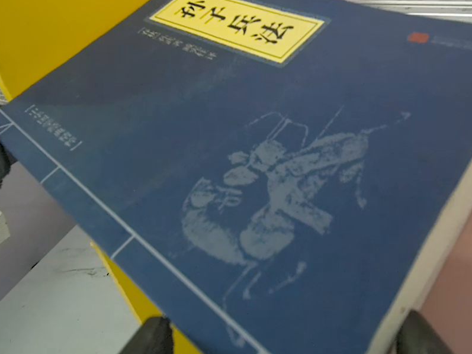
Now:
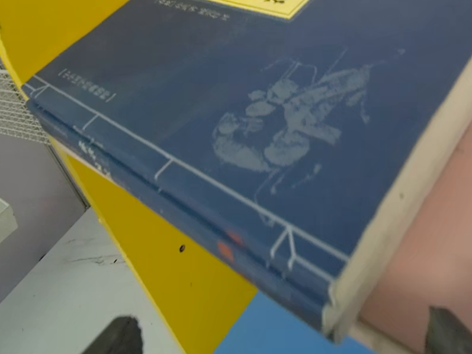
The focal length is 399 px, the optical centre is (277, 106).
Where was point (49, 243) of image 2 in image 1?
[42, 250]
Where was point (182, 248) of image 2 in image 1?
hidden
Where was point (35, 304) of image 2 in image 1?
[24, 315]
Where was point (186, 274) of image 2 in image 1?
hidden
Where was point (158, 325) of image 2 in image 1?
hidden
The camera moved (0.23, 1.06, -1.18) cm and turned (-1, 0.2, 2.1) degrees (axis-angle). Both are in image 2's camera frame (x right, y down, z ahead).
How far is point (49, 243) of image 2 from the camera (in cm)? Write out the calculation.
Match in image 1: (42, 250)
Lens distortion: small, but non-square pixels can throw off triangulation
Depth by eye ≈ 76.8 cm
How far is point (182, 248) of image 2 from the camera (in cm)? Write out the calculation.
Match in image 1: hidden, so can't triangulate
Depth by eye ≈ 31.7 cm
